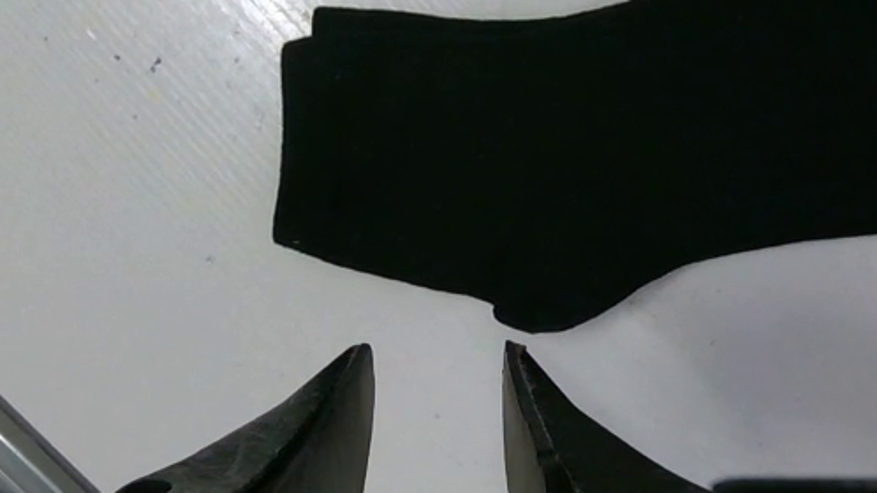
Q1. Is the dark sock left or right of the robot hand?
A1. right

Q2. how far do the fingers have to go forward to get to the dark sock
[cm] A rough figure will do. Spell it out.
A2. nine centimetres

